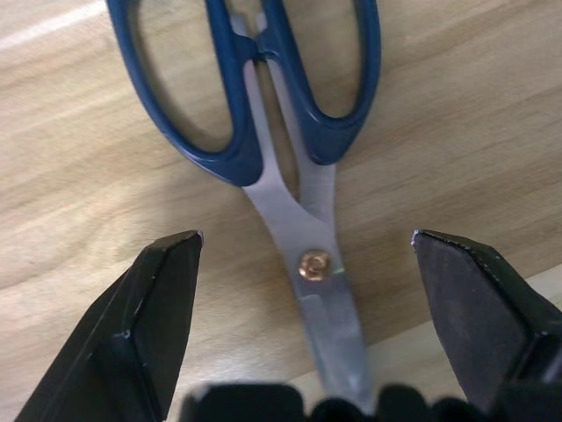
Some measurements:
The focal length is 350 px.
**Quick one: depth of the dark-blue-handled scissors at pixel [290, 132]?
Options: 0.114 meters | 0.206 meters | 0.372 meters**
0.114 meters

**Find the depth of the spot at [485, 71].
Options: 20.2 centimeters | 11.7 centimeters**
11.7 centimeters

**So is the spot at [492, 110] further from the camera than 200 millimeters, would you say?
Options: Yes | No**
No

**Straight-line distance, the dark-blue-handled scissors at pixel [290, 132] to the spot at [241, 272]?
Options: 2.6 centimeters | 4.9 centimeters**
4.9 centimeters

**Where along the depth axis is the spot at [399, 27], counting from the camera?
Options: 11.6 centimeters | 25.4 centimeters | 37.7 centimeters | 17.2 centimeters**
11.6 centimeters

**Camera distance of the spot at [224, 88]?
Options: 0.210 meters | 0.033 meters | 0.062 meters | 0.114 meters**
0.114 meters

